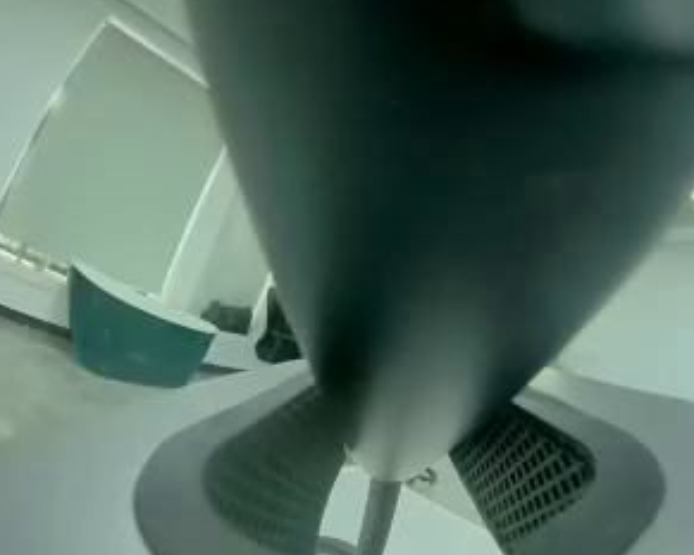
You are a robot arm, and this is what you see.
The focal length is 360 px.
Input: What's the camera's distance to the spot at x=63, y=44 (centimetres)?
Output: 213 centimetres
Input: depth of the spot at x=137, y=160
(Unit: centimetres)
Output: 288 centimetres
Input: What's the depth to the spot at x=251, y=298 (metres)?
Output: 3.96 metres
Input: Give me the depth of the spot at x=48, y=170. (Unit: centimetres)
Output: 242 centimetres
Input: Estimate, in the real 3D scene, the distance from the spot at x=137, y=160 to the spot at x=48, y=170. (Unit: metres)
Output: 0.75 metres
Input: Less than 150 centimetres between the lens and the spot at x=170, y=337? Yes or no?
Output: no
